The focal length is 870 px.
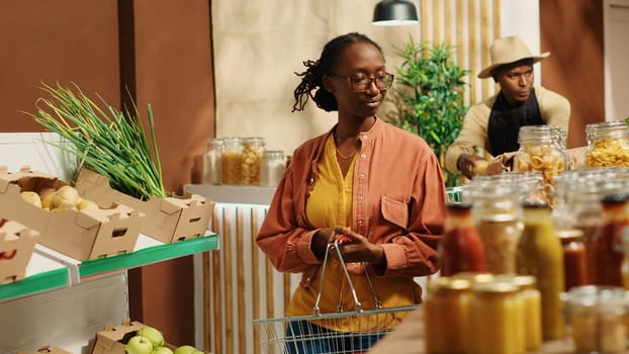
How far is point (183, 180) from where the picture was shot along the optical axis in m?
5.51

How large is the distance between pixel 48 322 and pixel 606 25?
5.80 metres

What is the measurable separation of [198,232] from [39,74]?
2.24 m

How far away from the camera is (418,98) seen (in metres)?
5.87

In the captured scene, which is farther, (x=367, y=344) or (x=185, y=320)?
(x=185, y=320)

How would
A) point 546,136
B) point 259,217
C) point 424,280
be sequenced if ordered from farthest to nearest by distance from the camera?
point 259,217 > point 424,280 > point 546,136

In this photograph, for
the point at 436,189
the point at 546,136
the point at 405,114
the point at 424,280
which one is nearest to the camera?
the point at 546,136

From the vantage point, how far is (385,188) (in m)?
2.67

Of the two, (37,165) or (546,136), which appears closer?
(546,136)

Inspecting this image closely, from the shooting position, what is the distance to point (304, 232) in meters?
2.78

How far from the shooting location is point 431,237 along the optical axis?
103 inches

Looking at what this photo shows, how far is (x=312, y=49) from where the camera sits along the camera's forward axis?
5895 mm

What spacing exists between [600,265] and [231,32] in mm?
4760

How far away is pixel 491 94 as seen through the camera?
232 inches

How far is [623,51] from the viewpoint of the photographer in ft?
24.4

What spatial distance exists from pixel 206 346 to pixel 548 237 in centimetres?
451

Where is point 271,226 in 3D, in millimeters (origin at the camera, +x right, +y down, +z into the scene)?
(-143, 163, 2877)

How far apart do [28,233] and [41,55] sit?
2835 millimetres

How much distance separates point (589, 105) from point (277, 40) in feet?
8.94

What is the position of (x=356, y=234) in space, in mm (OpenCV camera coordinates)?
(123, 168, 2543)

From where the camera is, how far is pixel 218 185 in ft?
17.4

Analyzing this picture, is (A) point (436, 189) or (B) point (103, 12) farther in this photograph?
(B) point (103, 12)

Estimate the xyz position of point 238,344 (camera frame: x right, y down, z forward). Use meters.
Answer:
(-0.46, 1.01, 5.25)
